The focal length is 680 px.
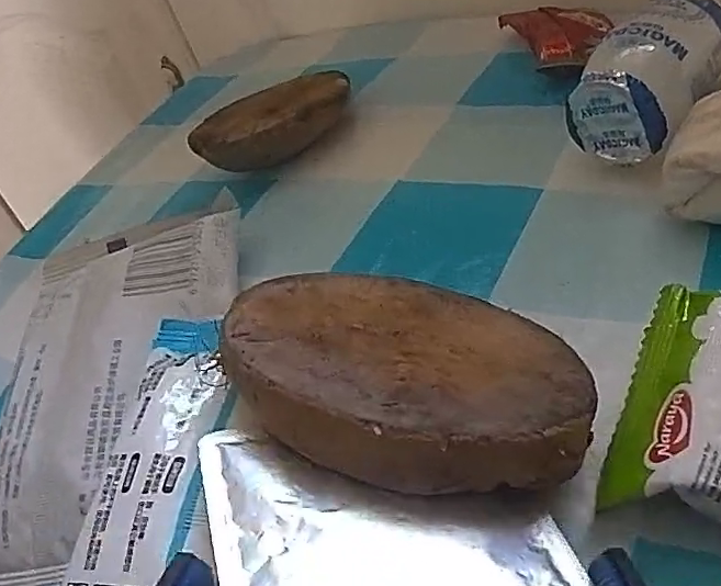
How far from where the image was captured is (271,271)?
0.228 metres

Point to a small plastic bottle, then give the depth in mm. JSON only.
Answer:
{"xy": [645, 78], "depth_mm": 189}

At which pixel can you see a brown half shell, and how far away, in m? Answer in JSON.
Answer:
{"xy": [272, 116], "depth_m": 0.270}

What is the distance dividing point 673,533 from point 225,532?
0.288ft

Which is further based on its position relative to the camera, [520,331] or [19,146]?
[19,146]

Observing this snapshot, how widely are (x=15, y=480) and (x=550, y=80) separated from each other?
25.3cm

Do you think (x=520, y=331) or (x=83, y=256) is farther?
(x=83, y=256)

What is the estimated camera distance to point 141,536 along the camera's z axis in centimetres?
13.5

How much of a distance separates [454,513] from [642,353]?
0.187 ft

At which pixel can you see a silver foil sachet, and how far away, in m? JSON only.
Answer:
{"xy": [393, 577], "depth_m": 0.109}

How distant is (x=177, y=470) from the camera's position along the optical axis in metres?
0.147

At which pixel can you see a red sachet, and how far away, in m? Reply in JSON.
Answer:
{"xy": [552, 34], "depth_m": 0.273}

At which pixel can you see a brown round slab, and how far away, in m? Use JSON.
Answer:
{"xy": [409, 396], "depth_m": 0.134}

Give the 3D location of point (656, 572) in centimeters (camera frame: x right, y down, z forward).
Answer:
(5.7, 5.3, 11.3)

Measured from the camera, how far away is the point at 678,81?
0.625ft

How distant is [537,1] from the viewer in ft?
1.111

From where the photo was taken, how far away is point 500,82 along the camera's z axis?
0.286 meters

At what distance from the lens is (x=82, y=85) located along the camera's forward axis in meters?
0.548

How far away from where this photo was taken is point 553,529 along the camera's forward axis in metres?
0.118

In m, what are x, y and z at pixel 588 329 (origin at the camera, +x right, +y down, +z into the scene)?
(0.058, 0.008, 0.165)

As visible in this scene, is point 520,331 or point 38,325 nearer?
point 520,331

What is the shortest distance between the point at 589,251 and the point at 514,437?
0.276 feet
